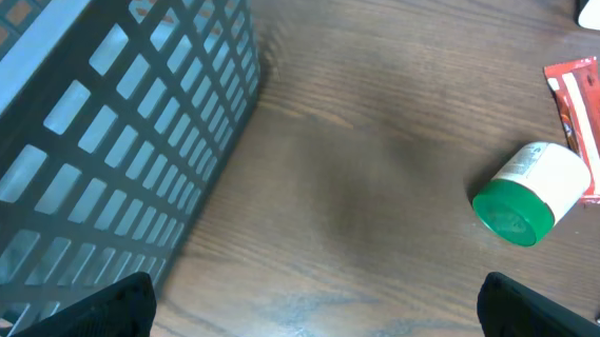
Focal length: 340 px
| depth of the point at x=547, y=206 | 28.6 cm |
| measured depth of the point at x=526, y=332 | 7.2 cm |
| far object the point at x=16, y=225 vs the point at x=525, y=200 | the point at x=525, y=200 |
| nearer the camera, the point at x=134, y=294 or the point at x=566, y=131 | the point at x=134, y=294 |
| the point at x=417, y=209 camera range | 36.1 cm |
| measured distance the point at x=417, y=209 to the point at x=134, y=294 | 31.9 cm |
